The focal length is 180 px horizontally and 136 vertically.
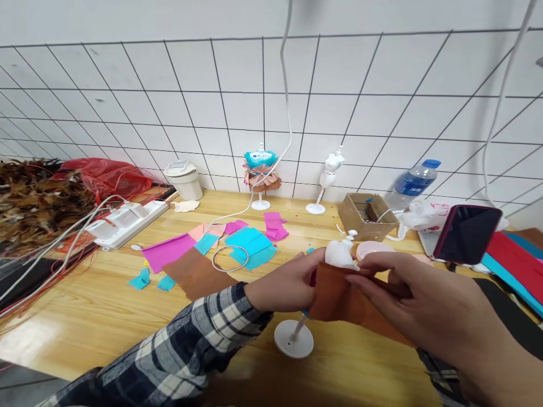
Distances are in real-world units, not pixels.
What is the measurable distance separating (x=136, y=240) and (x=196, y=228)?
0.505ft

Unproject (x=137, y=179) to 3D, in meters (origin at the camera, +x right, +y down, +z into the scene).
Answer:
(-0.476, -0.113, 0.622)

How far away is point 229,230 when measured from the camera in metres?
0.492

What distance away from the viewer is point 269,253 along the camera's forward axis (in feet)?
1.424

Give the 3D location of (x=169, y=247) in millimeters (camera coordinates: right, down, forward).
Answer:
(-255, 146, 438)

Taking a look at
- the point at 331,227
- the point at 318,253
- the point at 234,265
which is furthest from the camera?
the point at 331,227

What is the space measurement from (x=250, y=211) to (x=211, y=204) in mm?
142

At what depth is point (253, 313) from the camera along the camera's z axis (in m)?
0.186

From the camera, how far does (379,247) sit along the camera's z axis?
1.386ft

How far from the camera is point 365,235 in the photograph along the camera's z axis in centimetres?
43.3

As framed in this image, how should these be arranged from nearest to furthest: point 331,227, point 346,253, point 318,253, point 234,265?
point 346,253
point 318,253
point 234,265
point 331,227

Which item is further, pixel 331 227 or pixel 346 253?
pixel 331 227

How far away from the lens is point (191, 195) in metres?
0.586

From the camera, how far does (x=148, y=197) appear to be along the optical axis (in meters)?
0.609

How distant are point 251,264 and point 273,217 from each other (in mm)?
203

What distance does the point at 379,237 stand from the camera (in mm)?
443

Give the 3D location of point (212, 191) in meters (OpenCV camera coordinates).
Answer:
(-0.219, -0.057, 0.656)

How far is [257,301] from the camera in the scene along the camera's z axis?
0.617ft

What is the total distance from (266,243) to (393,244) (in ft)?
1.120

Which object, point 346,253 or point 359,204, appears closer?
point 346,253

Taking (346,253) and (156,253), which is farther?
(156,253)

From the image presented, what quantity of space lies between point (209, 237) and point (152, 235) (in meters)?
0.157

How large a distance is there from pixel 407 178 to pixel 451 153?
0.361 feet
